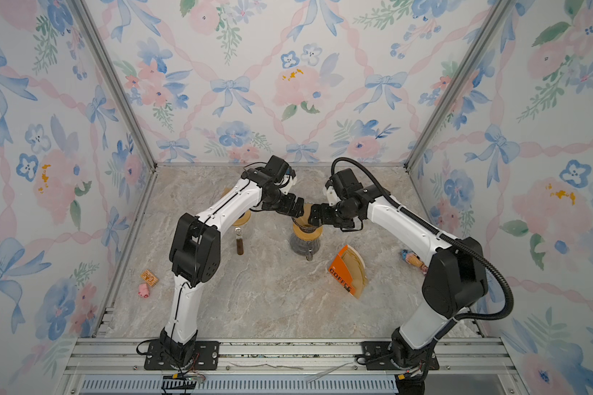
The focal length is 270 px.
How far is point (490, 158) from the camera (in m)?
0.837
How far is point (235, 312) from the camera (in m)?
0.835
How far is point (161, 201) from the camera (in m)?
1.114
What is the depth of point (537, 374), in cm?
68.5
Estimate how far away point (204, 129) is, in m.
1.140
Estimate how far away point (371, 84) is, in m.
0.997
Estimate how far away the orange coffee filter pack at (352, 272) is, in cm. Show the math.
Physical size ~ 10.8 cm
Opposite edges: (340, 284), (363, 261)
Size in pixels = sqrt((363 - 340)**2 + (284 - 261)**2) = 33 px
Depth = focal length * physical size / size in pixels = 270 * 10.8 / 33 = 88.4 cm
